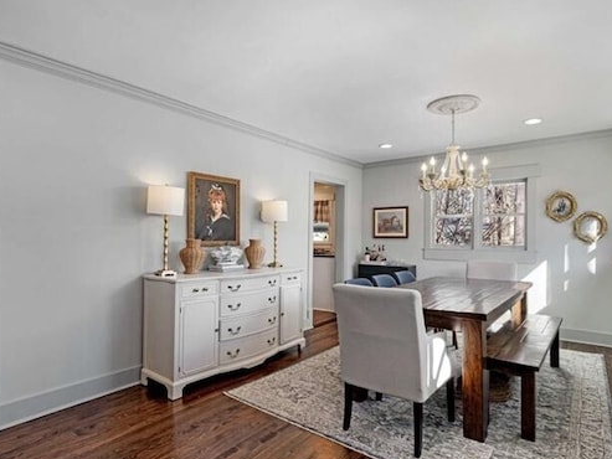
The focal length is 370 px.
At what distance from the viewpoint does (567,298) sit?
4.32 metres

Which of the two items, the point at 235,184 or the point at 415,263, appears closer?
the point at 235,184

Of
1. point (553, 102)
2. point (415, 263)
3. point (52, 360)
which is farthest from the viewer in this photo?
point (415, 263)

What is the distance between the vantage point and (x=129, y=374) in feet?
10.3

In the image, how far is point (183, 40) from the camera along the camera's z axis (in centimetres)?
235

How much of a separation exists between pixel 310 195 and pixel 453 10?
129 inches

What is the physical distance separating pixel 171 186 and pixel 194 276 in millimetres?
819

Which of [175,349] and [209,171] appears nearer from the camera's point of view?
[175,349]

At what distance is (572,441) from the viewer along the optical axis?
7.13 ft

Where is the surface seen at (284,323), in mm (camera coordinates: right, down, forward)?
(-214, 988, 3888)

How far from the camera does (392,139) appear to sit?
457 cm

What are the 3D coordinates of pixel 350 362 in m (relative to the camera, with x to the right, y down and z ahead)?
(0.29, 0.86, 2.36)

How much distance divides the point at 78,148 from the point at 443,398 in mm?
3397

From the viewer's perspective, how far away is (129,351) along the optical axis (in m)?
3.15

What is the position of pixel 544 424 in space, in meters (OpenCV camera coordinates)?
(1.58, 1.29, 2.37)

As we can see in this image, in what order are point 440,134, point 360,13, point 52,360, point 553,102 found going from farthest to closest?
point 440,134, point 553,102, point 52,360, point 360,13

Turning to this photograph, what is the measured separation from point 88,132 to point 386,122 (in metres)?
2.73

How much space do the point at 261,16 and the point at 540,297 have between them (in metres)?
4.47

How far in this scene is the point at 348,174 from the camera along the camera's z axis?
19.1 feet

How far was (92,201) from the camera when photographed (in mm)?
2936

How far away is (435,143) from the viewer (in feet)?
15.6

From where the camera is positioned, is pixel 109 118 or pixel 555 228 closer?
pixel 109 118

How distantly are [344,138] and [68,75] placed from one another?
2.83m
